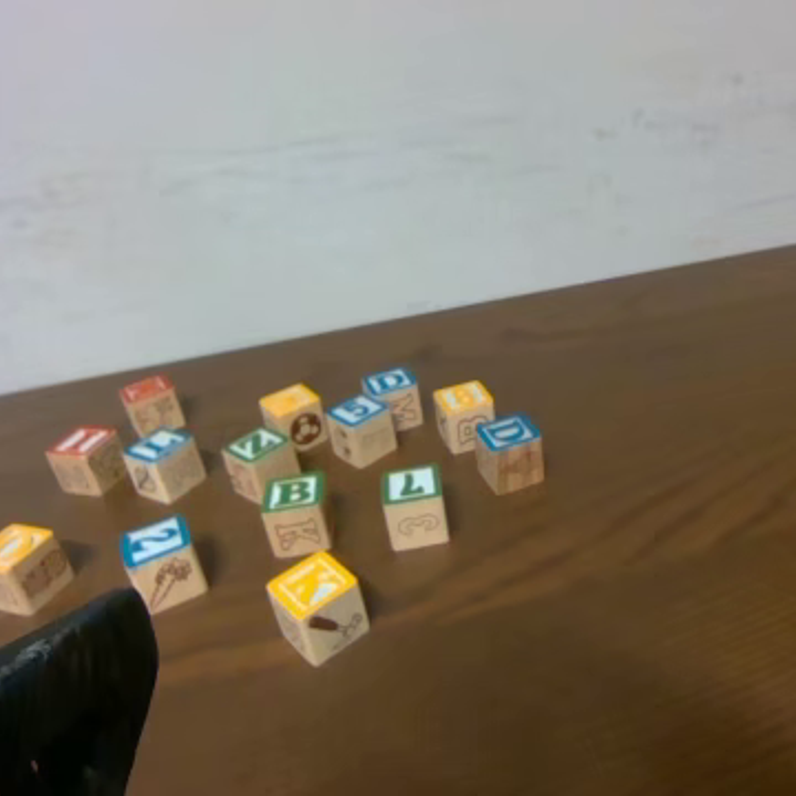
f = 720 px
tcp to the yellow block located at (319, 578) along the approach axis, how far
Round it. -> 7 in
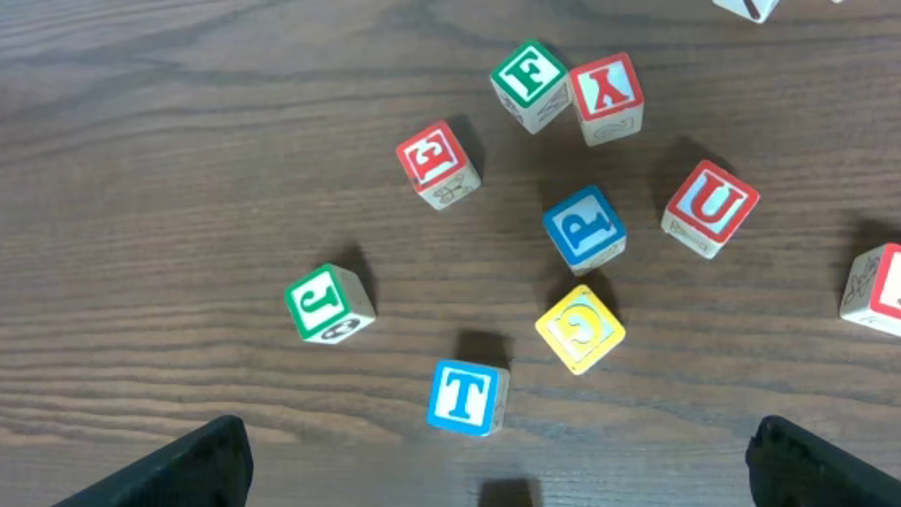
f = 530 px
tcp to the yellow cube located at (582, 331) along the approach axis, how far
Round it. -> 5 in
